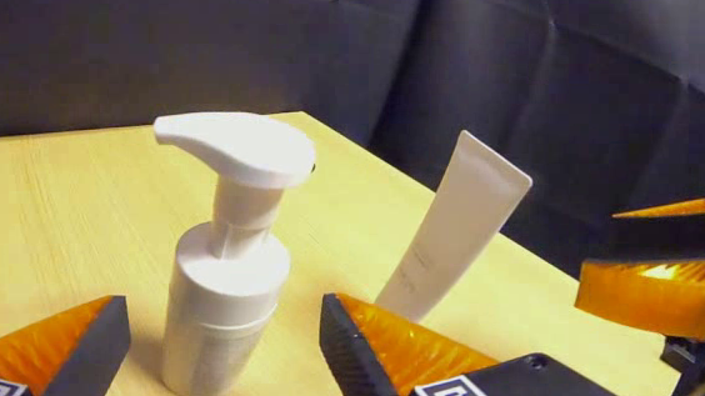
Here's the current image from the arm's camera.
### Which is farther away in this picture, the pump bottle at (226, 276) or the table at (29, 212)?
the table

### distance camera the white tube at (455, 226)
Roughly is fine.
21 cm

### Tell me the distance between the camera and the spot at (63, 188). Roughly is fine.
30 cm

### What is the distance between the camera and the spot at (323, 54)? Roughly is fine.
55 cm

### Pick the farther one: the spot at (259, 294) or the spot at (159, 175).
the spot at (159, 175)

